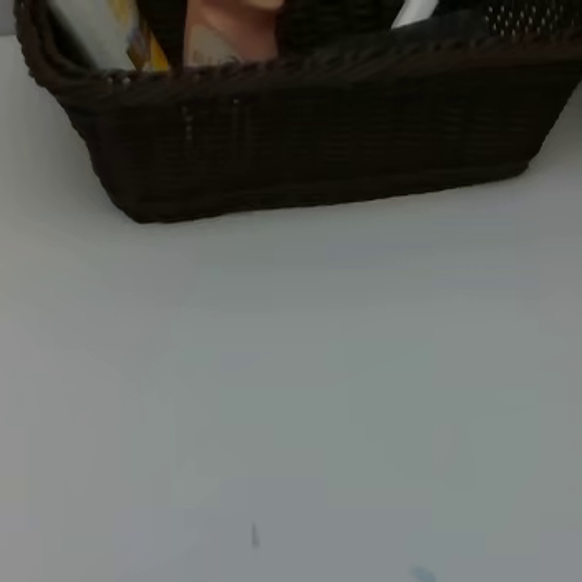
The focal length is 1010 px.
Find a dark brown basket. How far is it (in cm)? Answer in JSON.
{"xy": [387, 120], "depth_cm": 39.9}
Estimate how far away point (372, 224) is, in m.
0.441
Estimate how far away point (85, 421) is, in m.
0.361
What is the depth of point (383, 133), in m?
0.406
